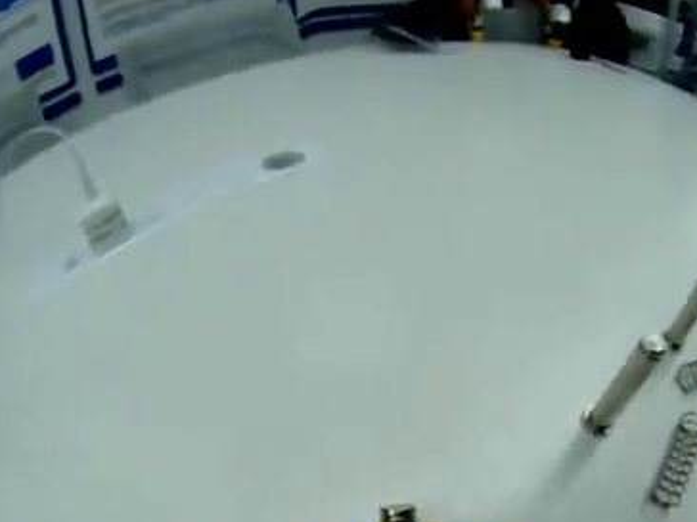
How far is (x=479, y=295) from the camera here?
0.219 metres

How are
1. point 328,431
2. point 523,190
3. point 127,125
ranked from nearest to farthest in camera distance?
point 328,431, point 523,190, point 127,125

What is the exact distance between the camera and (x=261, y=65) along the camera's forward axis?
85.9 centimetres

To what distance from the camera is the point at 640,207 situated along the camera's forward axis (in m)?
0.302

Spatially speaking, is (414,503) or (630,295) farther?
(630,295)

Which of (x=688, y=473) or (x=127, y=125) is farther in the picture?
(x=127, y=125)

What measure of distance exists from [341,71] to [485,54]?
458mm

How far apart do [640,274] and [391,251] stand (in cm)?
17.5

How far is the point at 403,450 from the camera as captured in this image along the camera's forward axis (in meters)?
0.151

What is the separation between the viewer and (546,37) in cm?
126.7

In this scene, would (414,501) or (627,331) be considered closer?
(414,501)

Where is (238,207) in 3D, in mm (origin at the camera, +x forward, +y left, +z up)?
(314, 87, 45)

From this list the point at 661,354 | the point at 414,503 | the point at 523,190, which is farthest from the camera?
the point at 523,190

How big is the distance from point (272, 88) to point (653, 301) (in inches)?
24.53

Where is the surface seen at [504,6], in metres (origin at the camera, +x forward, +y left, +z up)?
(1.163, -0.504, 0.937)

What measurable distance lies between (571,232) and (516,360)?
5.42 inches

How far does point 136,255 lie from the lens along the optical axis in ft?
0.917

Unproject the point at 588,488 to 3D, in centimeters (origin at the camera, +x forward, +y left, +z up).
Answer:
(12.5, -9.9, -9.0)

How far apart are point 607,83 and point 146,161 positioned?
1006mm

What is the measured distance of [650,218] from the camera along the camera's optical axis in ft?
0.940

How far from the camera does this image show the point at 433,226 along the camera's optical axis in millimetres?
274

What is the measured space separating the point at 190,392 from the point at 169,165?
313mm

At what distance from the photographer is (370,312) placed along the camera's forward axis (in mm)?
214
